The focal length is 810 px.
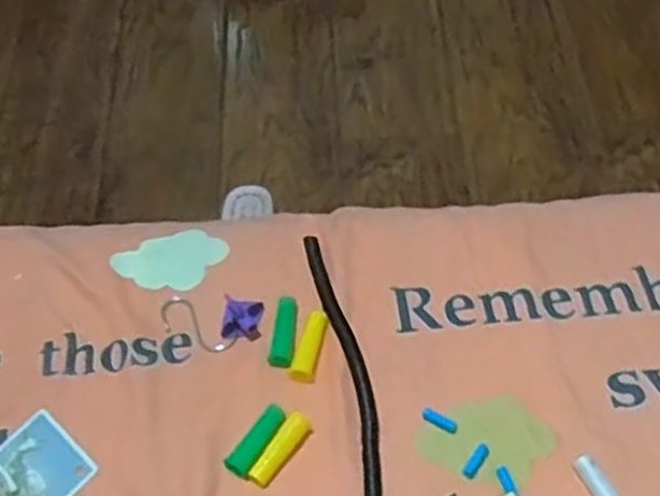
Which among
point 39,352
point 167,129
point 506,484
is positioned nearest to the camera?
point 506,484

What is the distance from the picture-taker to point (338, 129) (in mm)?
1393

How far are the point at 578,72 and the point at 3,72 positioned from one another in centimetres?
104.3

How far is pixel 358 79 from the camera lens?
145.6 cm

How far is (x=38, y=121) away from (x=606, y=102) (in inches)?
38.84

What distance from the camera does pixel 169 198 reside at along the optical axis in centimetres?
130.1

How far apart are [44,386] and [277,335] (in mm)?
187

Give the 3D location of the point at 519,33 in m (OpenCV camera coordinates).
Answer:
(0.346, -0.390, 1.501)

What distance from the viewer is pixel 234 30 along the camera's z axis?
1535 millimetres

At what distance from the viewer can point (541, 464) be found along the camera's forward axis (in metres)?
0.578

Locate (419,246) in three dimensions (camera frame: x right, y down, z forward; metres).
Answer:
(0.076, -0.001, 0.692)

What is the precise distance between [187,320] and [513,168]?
2.673 ft

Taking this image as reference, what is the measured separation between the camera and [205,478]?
580mm

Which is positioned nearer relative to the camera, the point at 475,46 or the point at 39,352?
the point at 39,352

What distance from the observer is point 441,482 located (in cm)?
57.4

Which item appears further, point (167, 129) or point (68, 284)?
point (167, 129)

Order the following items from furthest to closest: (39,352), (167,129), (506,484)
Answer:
(167,129), (39,352), (506,484)

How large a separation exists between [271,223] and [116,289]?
0.144 metres

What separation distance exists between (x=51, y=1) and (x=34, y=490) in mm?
1265

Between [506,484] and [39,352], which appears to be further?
[39,352]

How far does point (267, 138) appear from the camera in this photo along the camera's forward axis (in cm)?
138.2

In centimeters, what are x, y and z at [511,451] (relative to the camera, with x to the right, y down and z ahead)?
(13.0, 14.6, 58.5)

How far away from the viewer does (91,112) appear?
4.703ft
